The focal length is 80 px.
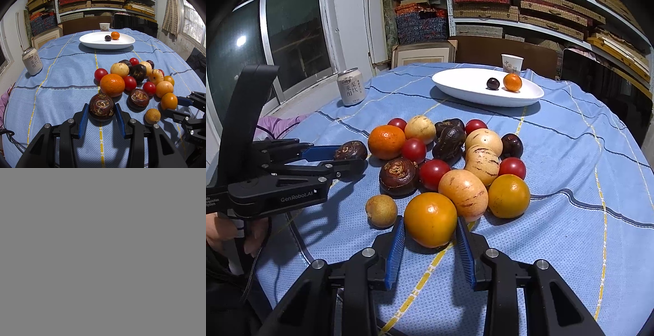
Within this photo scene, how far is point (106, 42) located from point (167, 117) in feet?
1.173

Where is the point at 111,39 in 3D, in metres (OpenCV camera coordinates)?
(0.042, -0.219, 0.350)

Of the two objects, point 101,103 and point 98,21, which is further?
point 98,21

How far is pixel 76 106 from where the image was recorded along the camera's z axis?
137 mm

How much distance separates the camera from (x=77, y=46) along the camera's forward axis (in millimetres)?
334

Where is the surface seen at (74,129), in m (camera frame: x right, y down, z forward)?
(-0.028, 0.044, 0.067)

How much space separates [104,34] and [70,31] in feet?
3.336

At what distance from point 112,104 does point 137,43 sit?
0.410 metres

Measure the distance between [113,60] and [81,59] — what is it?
0.338ft

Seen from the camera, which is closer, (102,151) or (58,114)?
(102,151)

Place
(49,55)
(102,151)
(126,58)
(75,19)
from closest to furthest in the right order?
(102,151) → (126,58) → (49,55) → (75,19)

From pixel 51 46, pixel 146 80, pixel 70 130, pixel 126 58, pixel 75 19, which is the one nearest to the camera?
pixel 70 130

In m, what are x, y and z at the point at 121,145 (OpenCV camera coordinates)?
(0.028, 0.090, 0.092)

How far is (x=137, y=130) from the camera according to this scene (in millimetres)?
62

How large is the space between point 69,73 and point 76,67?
30mm

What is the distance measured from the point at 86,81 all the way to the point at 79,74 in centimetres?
3.0

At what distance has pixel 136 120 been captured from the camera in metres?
0.075

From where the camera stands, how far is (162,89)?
12.7cm

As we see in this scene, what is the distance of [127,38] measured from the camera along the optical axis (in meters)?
0.355

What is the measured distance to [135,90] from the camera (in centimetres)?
13.9

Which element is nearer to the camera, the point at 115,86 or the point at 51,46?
the point at 115,86

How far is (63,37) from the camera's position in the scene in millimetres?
508

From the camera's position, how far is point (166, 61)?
0.821 feet
